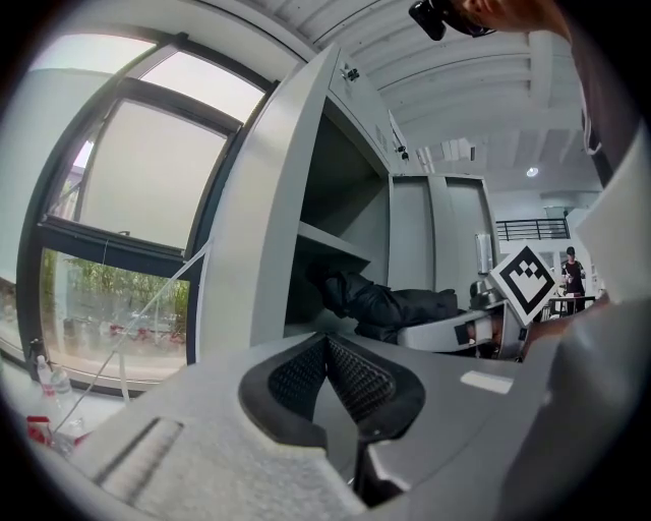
What is the depth value of the umbrella seen at (391, 304)? I need it in cm.
17.1 cm
What's the range from the camera to the point at (293, 172)? I need it in cm.
13.5 cm
depth of the point at (420, 337)
I need it in cm.
13.1 cm
